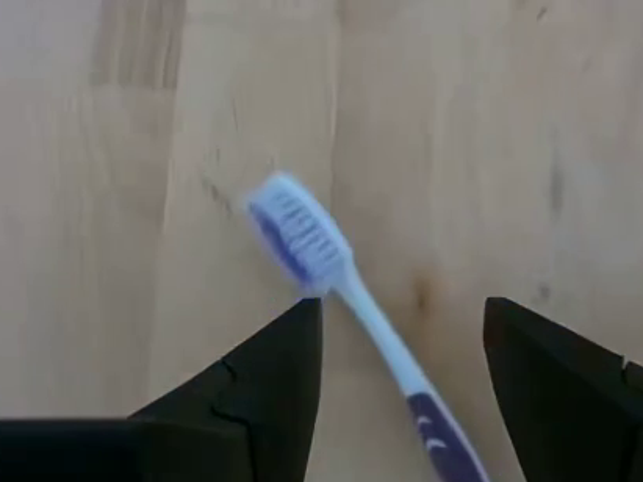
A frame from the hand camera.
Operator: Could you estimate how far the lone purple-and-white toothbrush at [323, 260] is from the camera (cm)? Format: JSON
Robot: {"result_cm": 13.5}
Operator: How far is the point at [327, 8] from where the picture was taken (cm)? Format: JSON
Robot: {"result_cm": 14.9}
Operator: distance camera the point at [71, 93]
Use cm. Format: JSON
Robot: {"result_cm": 15.8}
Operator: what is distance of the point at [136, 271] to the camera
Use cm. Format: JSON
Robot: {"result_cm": 14.9}
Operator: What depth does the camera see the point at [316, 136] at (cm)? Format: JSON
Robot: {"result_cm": 14.6}
